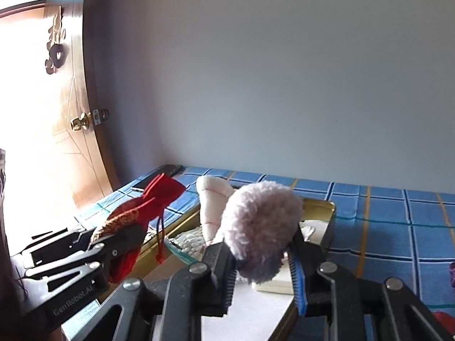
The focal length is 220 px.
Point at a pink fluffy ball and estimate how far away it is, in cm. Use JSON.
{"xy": [254, 245], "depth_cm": 8.6}
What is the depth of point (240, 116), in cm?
48.0
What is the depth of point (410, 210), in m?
0.333
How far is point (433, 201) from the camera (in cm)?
34.0
